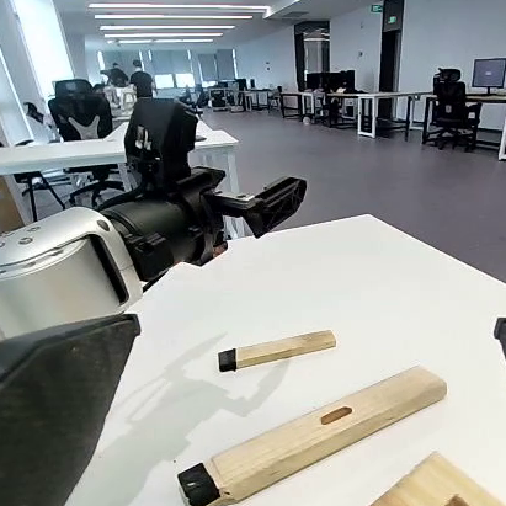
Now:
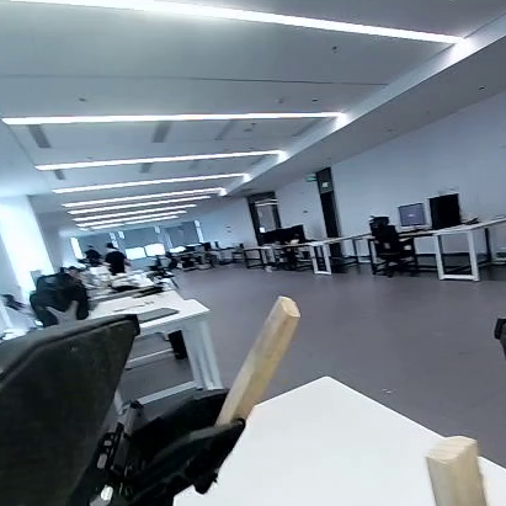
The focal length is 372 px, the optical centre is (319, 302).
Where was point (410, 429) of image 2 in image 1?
[466, 271]
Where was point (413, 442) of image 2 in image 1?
[468, 284]
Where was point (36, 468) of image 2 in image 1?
on the gripper
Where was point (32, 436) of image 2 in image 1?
on the gripper
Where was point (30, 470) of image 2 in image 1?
on the gripper
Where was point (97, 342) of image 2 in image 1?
on the gripper
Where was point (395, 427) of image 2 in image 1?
[447, 268]
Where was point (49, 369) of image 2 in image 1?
on the gripper
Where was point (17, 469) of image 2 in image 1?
on the gripper
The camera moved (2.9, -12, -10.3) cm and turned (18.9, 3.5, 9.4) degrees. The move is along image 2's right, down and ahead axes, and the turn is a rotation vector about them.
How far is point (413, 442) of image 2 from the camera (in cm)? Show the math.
Same point in image 1: (468, 284)
Lens distortion: small
Corrected for the turn = (468, 284) rotated by (-18.9, -3.5, -9.4) degrees = (451, 385)
Parallax in y = 385 - 442 = -57 px
Pixels from centre = 385 - 302 = 83 px
Depth = (focal length · move down - pixels from centre · move ahead) / parallax = (372 · (-12) - 83 · (-10.3)) / (-57) = (-4464 - (-854.9)) / (-57) = -3609.1 / (-57) = 63.3 cm
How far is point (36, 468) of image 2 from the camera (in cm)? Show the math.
Same point in image 1: it moves with the camera, so can't triangulate
Estimated depth ≈ 6.3 cm
